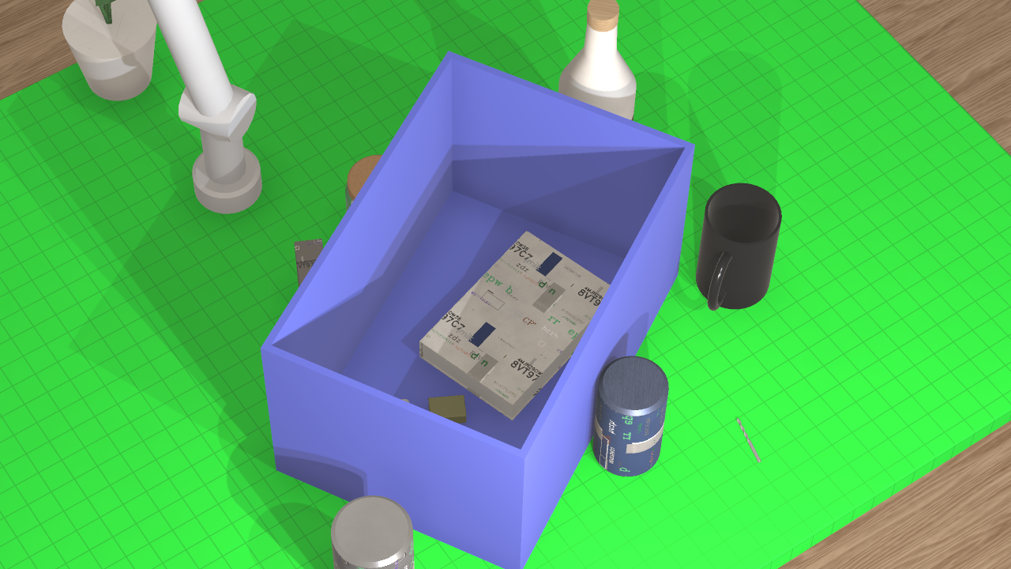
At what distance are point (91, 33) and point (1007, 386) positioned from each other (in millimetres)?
1007

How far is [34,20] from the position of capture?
12.235 feet

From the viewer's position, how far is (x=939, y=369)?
240.6cm

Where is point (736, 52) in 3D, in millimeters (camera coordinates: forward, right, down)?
(2630, 252, -253)

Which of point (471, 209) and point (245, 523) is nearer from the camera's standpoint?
point (245, 523)

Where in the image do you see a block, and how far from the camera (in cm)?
(449,408), 235.2 cm

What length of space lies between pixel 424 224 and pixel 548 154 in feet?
0.53

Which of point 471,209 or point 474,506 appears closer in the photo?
point 474,506

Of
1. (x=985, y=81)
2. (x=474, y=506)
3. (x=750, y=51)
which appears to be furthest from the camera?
(x=985, y=81)

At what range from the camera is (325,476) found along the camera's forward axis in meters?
2.29

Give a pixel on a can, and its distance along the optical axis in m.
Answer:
(629,416), 2.233 m

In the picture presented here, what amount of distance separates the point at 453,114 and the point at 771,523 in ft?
1.68

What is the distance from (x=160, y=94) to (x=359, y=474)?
1.822 feet

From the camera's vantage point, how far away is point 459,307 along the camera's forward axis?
239.9 centimetres

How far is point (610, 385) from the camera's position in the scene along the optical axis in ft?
7.37

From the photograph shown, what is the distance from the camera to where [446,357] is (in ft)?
7.76

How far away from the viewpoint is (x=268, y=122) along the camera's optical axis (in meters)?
2.57

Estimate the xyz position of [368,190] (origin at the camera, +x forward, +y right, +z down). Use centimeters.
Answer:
(224.7, -12.8, -8.8)

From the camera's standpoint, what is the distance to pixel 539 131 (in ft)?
7.76
